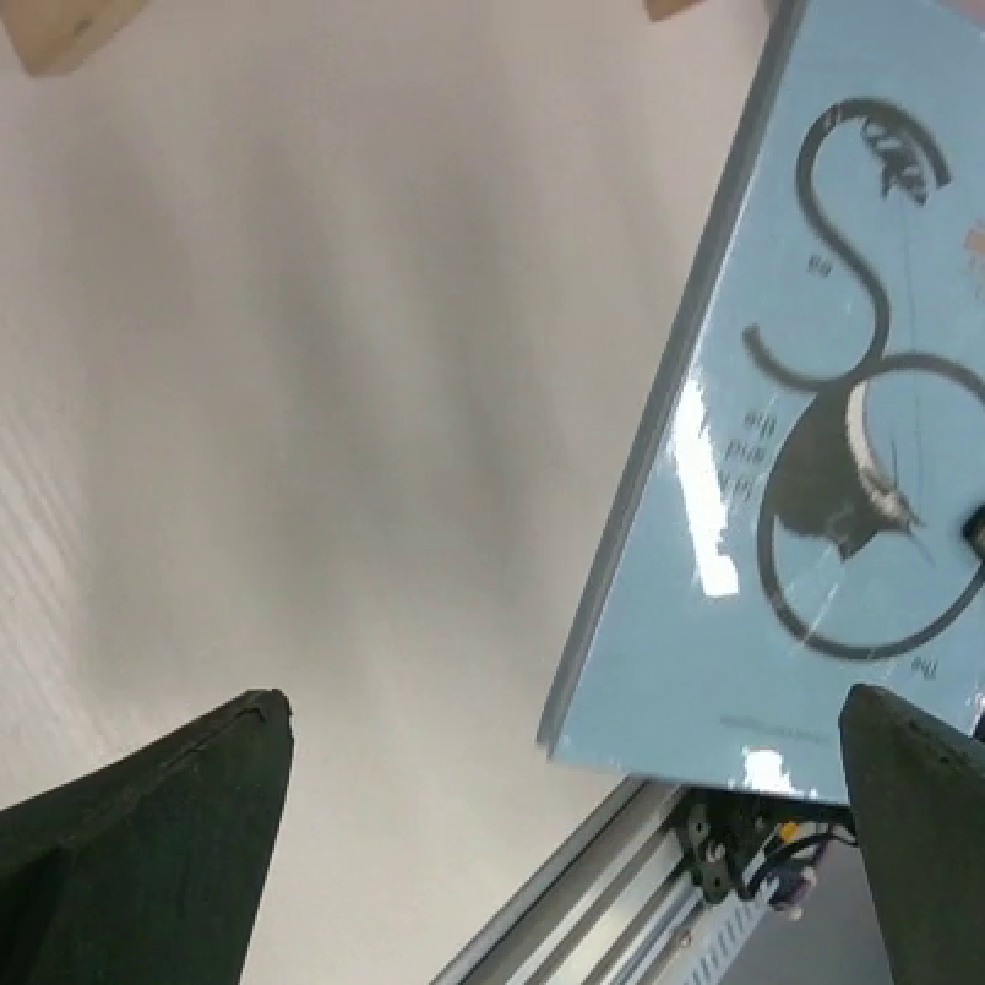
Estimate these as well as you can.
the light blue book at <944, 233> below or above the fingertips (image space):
Above
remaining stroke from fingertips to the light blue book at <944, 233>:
16.6 centimetres
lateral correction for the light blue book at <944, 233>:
Right
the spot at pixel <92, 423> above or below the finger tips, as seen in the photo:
Above
